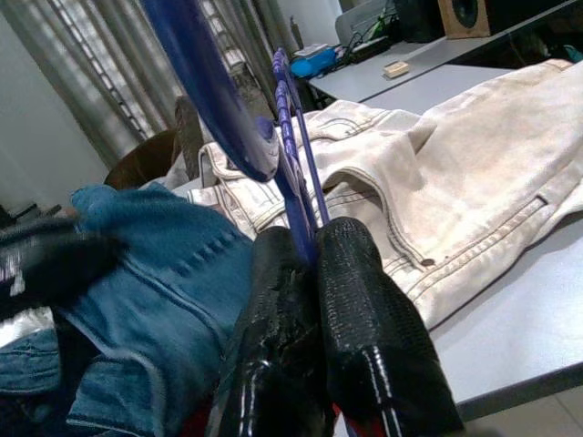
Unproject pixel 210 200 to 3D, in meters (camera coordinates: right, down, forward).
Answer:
(-0.072, -0.013, 0.332)

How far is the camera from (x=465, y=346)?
207 mm

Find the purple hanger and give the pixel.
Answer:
(205, 86)

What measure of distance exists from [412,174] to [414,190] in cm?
1.4

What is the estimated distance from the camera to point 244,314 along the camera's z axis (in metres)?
0.066

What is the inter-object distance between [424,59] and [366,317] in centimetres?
93.8

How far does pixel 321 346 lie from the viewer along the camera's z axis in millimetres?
64

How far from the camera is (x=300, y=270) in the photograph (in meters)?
0.073

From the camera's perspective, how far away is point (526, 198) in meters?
0.248

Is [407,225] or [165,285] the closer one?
[165,285]

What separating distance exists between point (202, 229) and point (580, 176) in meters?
0.256

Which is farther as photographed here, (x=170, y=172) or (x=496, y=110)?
(x=170, y=172)

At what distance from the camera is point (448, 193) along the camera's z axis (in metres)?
0.286

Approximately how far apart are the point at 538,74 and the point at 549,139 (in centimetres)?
5.7

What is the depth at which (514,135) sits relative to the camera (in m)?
0.279

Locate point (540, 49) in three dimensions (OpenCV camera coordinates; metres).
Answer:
(0.519, -0.343, 0.765)

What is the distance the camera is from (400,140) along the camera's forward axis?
29.1cm

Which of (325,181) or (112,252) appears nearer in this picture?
(112,252)
